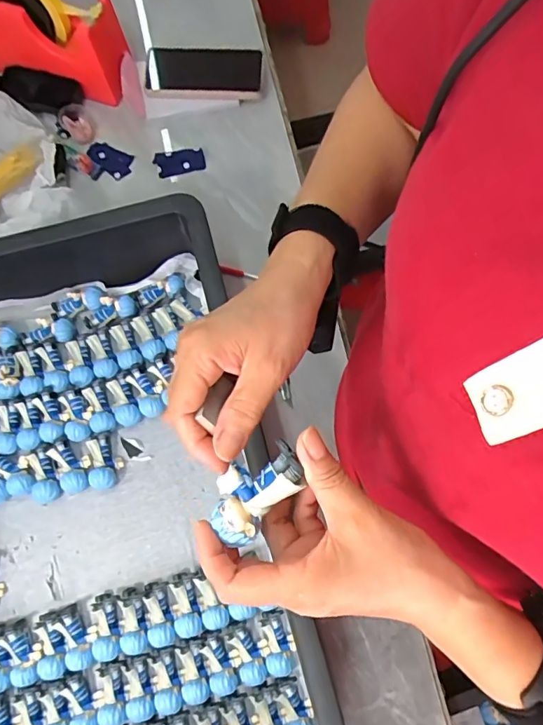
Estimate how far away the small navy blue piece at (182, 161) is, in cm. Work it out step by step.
Edge pixels: (153, 164), (205, 156)
Real size: about 6.7 cm
Size in pixels = sqrt((205 - 153)^2 + (164 - 156)^2) = 53 px
Focal length: about 470 px
Depth = focal length * real size / size in pixels = 470 * 6.7 / 53 = 59.4 cm
